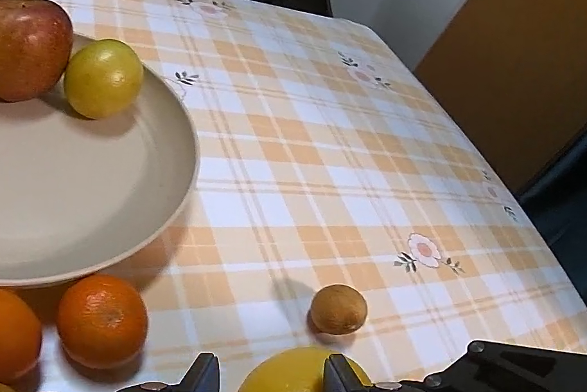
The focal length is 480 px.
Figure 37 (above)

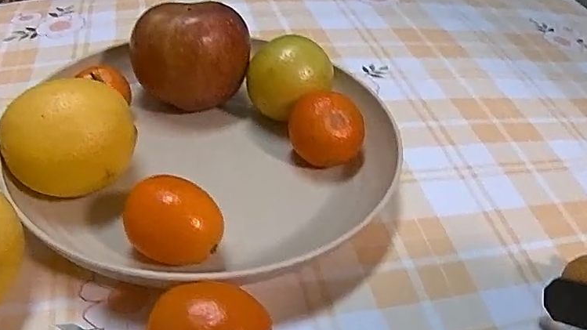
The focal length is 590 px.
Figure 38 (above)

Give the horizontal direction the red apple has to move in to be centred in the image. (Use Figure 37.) Right.
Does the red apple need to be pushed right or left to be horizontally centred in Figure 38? Right.
